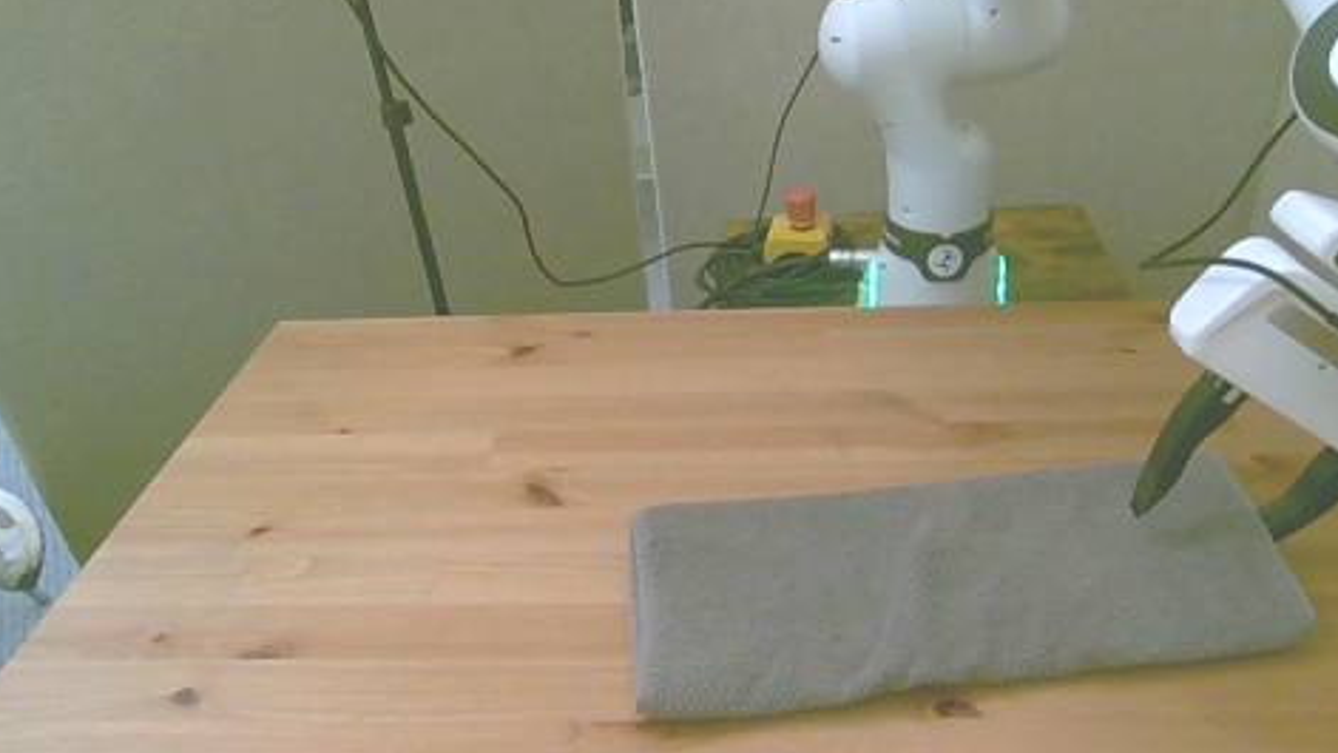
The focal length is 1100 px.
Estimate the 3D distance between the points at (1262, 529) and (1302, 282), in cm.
17.5
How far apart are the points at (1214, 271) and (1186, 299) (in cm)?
2.1
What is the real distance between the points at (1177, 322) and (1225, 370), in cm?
3.9
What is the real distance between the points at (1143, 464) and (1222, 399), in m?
0.064
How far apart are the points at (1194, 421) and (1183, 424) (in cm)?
0.7
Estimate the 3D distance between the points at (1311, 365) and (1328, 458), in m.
0.083
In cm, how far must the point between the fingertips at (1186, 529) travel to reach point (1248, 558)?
4.1
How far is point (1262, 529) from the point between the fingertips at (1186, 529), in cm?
4.7
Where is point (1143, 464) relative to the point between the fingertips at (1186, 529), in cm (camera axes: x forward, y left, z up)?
-1.6, 3.2, 4.1
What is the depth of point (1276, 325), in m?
0.599
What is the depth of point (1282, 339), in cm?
60.3
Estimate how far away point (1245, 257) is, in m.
0.596
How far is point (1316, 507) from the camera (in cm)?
66.2
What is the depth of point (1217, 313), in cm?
59.2
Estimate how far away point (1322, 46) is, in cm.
59.6
